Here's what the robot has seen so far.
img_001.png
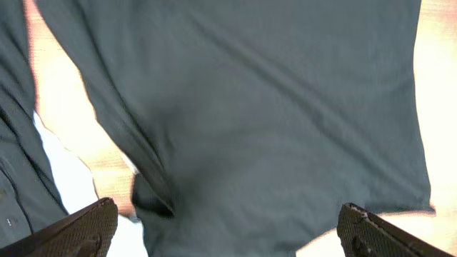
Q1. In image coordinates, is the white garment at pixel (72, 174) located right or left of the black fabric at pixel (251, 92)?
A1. left

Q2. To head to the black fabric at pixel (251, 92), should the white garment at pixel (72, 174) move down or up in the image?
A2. up

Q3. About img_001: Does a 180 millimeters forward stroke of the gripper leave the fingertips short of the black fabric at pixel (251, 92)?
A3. yes

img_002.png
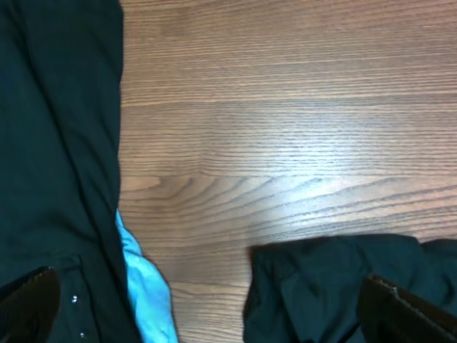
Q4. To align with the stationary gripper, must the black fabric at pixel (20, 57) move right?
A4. yes

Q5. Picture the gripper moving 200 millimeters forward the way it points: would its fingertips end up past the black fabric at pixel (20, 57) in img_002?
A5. no

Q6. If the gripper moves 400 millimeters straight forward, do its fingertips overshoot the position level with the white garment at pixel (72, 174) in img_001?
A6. yes

